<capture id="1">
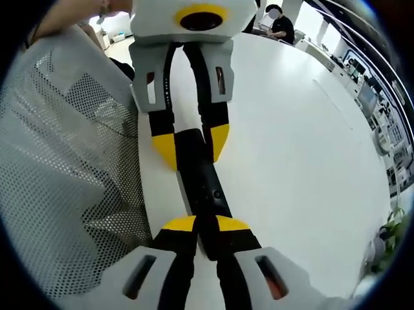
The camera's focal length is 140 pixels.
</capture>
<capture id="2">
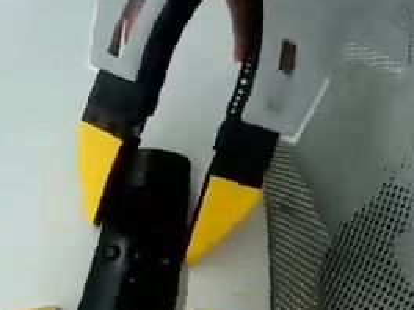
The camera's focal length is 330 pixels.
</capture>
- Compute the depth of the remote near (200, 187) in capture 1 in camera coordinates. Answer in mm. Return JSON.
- {"result_mm": 133}
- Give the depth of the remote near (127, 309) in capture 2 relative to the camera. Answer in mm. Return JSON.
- {"result_mm": 109}
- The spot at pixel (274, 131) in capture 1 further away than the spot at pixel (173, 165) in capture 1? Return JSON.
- {"result": true}
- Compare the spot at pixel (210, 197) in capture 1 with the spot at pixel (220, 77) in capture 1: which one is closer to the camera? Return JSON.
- {"result": "spot at pixel (220, 77) in capture 1"}
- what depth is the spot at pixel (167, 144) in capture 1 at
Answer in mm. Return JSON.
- {"result_mm": 119}
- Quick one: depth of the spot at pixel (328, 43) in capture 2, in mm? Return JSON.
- {"result_mm": 108}
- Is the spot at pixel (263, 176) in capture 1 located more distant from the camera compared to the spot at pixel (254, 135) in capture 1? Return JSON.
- {"result": false}
